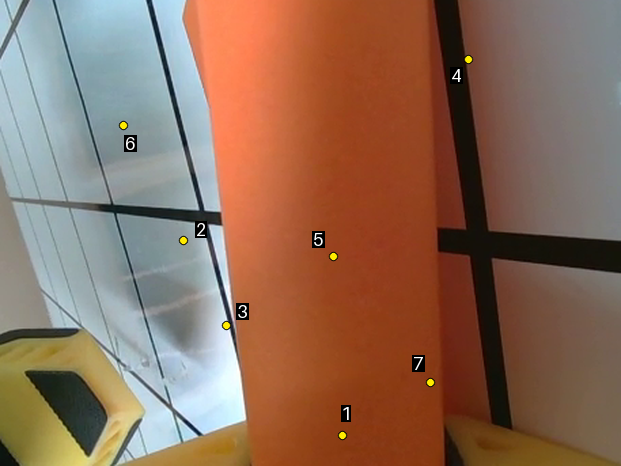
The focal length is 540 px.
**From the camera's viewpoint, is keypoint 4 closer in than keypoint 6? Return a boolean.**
true

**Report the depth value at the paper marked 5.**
6 cm

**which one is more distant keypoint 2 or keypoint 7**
keypoint 2

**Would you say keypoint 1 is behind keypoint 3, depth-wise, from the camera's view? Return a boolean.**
false

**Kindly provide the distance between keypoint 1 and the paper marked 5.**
2 cm

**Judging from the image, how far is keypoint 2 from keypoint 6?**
5 cm

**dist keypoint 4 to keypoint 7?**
4 cm

